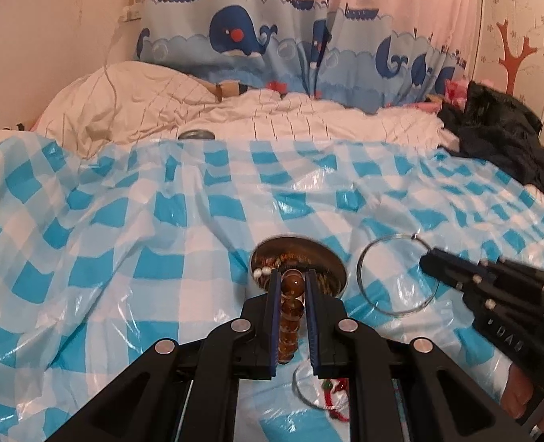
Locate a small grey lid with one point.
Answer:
(197, 134)

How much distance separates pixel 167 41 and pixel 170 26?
65 mm

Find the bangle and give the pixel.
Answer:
(397, 275)

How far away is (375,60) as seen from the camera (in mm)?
793

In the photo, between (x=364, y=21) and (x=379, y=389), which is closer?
(x=379, y=389)

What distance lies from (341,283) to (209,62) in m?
0.98

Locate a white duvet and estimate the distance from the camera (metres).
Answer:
[291, 114], 0.734 metres

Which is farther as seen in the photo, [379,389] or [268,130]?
[268,130]

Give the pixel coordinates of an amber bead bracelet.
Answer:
[291,315]

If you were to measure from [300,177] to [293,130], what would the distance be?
31.1 centimetres

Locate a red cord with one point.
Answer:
(327, 390)

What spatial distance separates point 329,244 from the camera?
0.33 m

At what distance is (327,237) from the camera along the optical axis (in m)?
0.35

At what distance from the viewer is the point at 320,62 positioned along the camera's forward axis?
0.87 metres

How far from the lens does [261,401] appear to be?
0.17 m

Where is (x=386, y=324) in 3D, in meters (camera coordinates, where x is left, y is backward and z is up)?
(-0.117, -0.220, -0.109)

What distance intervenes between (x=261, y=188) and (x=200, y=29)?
815 mm

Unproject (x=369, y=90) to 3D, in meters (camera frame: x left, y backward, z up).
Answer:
(-0.404, -0.879, 0.553)

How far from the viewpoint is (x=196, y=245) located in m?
0.31

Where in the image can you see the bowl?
(299, 265)

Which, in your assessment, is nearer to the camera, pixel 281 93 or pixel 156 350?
pixel 156 350

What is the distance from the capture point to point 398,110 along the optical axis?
91.4 centimetres

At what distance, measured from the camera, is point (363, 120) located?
768 millimetres
